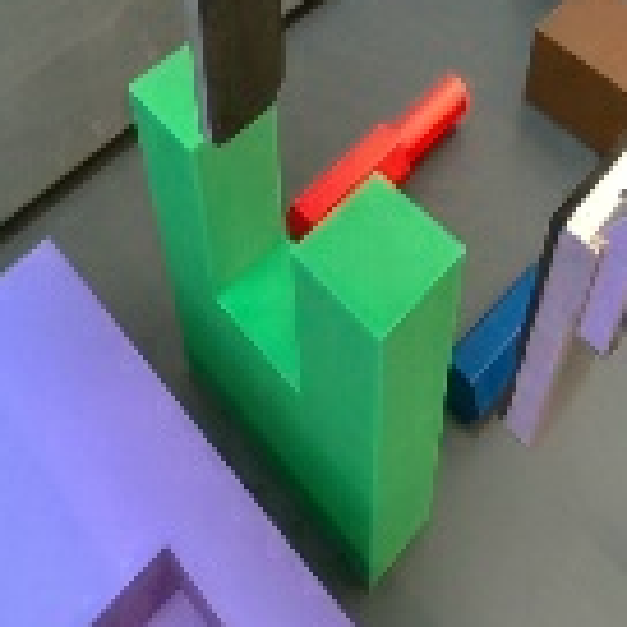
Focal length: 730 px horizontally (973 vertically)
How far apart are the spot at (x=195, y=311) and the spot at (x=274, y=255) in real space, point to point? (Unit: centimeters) It's about 3 centimeters.
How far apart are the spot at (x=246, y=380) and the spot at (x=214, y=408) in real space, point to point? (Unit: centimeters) It's about 4 centimeters.
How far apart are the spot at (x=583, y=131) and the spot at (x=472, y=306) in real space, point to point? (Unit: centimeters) It's about 10 centimeters.
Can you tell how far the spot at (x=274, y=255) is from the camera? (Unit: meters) The spot at (x=274, y=255) sits about 0.24 meters away.
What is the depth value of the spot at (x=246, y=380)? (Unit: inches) The spot at (x=246, y=380) sits about 9 inches away.
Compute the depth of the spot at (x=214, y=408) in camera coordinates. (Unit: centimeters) 28 centimeters, roughly.
